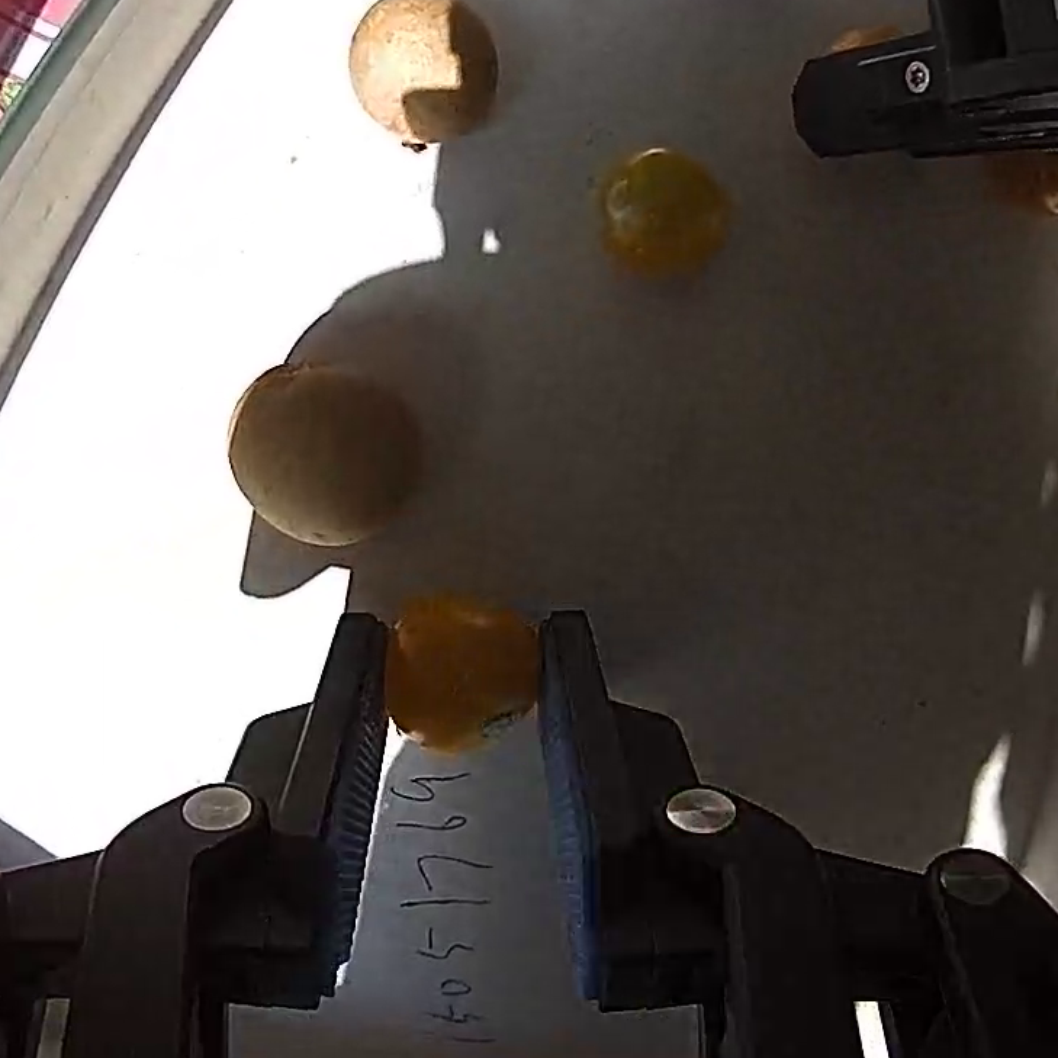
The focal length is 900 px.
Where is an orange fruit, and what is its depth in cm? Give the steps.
Position in the image: (460, 669)
Opposite edges: (451, 752), (473, 600)
Size in pixels = sqrt((473 - 451)^2 + (752 - 600)^2) = 154 px
Physical size: about 2.1 cm
Depth = focal length * physical size / size in pixels = 900 * 2.1 / 154 = 12.3 cm
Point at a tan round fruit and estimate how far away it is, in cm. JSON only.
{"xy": [321, 472], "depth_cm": 11.6}
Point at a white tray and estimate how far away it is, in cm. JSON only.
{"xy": [108, 99], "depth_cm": 13.8}
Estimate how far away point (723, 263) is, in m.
0.153
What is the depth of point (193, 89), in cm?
15.5
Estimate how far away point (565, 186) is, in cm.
15.4
